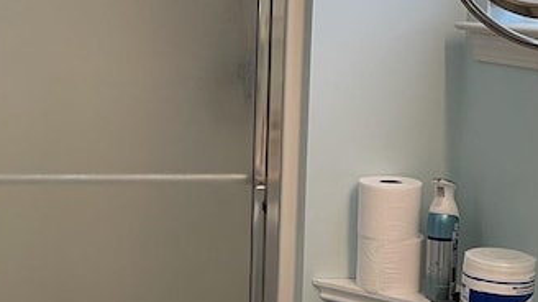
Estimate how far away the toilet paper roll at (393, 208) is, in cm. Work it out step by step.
Edges: (357, 207), (421, 207)
Actual span ≈ 11.5 cm
Span in pixels = 421 - 357 = 64 px
Focal length ≈ 1140 px
Depth = focal length * actual span / span in pixels = 1140 * 11.5 / 64 = 204.8 cm
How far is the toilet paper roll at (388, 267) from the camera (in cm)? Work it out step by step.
Edges: (355, 267), (420, 267)
Actual span ≈ 11.8 cm
Span in pixels = 420 - 355 = 65 px
Depth = focal length * actual span / span in pixels = 1140 * 11.8 / 65 = 207.0 cm
